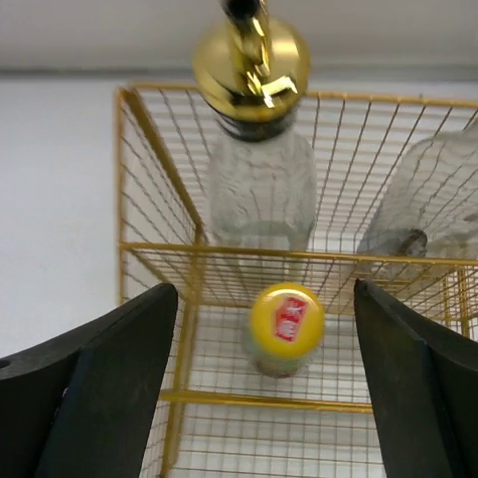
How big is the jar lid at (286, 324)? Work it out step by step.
Real size ≈ 3.2 cm
Edge pixels: (286, 282), (286, 358)
Size in pixels = 358 - 282 = 76 px
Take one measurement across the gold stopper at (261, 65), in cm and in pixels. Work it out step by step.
Real size ≈ 3.2 cm
Edge pixels: (206, 33), (304, 90)
Size in pixels = sqrt((304 - 206)^2 + (90 - 33)^2) = 113 px
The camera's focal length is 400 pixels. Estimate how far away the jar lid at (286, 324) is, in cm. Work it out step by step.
Depth = focal length * real size / size in pixels = 400 * 3.2 / 76 = 16.8 cm
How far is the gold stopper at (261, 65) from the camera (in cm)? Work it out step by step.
Depth = focal length * real size / size in pixels = 400 * 3.2 / 113 = 11.3 cm
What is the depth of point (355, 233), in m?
0.415
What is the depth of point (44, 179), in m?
0.441
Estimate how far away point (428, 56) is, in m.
0.486
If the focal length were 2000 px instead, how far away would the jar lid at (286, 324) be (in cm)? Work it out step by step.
Depth = focal length * real size / size in pixels = 2000 * 3.2 / 76 = 84.2 cm
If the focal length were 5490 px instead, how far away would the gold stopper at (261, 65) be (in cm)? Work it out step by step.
Depth = focal length * real size / size in pixels = 5490 * 3.2 / 113 = 155.5 cm
